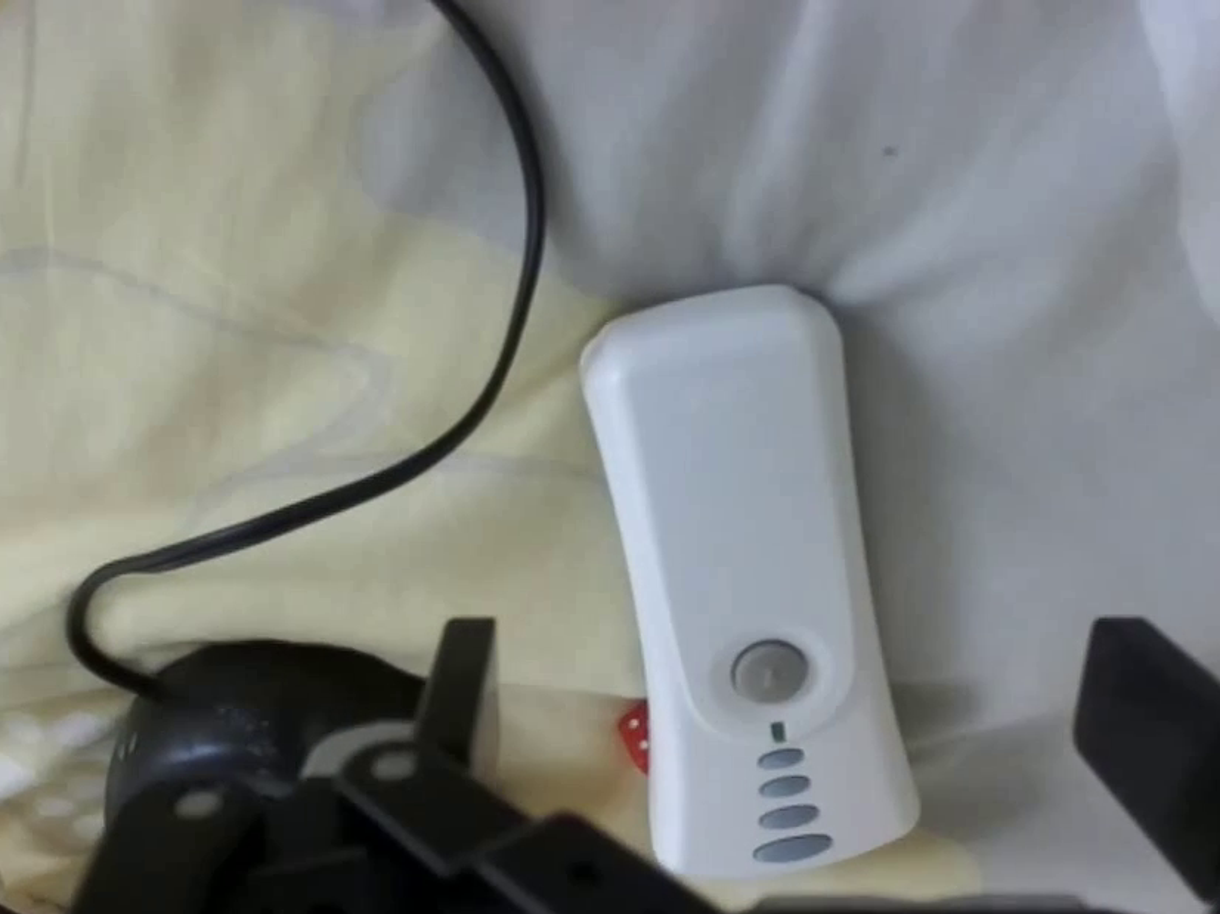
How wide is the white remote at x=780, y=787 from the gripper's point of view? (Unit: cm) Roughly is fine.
Around 4cm.
